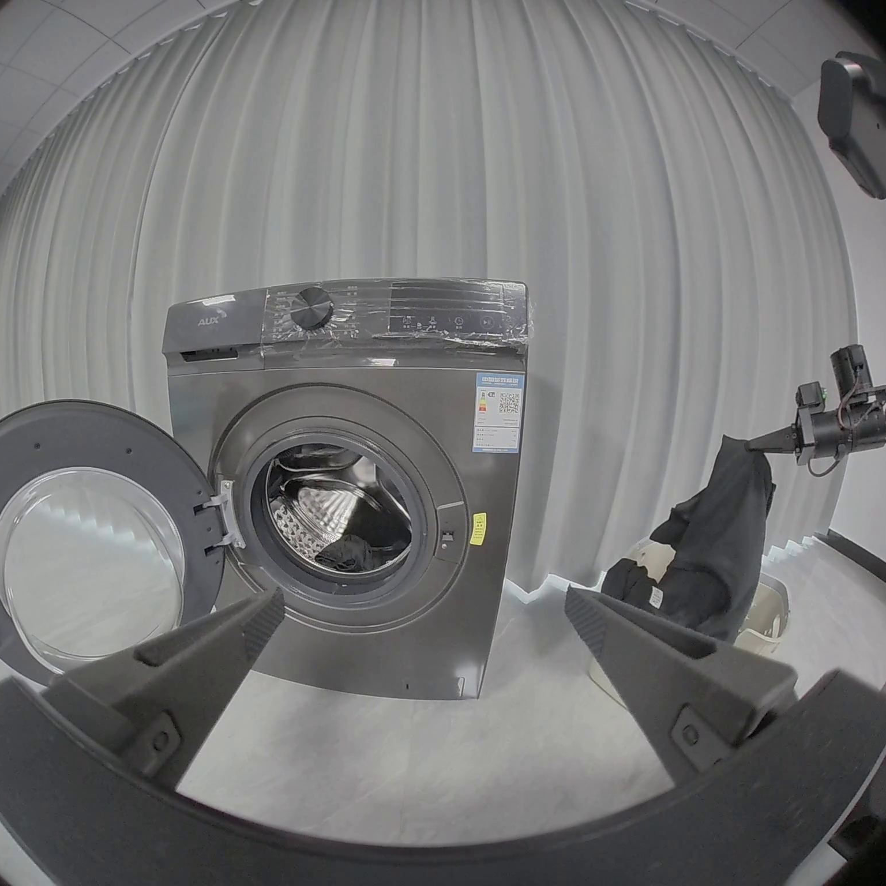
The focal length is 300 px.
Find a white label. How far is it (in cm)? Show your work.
Position in the image: (497, 410)
Opposite edges: (496, 452), (501, 372)
Apparent size = √((501 − 496)² + (452 − 372)²) = 80 px
Actual size ≈ 11.1 cm
Depth = focal length × actual size / apparent size = 300 × 11.1 / 80 = 41.6 cm
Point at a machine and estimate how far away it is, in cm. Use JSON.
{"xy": [344, 466], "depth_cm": 75.9}
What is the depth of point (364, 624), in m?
0.508
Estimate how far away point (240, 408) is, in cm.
42.8
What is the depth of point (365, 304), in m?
0.381
